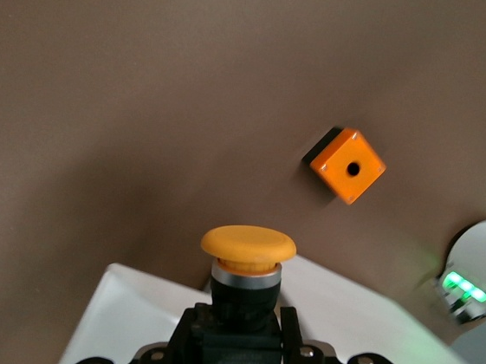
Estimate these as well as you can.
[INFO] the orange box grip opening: 9.7 centimetres
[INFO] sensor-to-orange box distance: 45.0 centimetres
